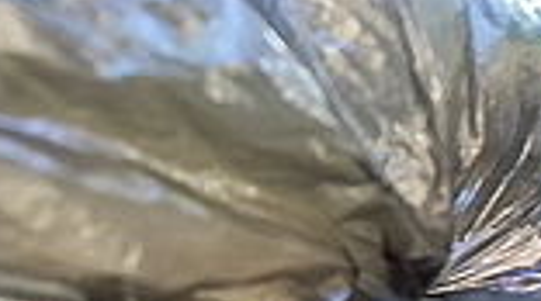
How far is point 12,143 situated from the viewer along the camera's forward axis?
0.088 metres

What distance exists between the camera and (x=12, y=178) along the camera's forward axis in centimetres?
8.7

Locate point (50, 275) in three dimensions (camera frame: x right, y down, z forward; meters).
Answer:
(-0.065, 0.037, 0.093)

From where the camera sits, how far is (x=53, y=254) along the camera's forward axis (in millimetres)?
93

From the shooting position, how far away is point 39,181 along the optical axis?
0.090 meters

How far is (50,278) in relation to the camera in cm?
9.3

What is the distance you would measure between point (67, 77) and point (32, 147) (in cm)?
2.2

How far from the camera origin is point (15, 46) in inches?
3.35

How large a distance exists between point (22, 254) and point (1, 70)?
0.169 feet

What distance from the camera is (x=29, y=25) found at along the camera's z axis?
0.282 feet

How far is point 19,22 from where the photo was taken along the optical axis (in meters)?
0.085

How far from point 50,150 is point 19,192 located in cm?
1.4

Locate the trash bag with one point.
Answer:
(199, 157)

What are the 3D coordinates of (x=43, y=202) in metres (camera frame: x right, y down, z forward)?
(-0.065, 0.015, 0.090)
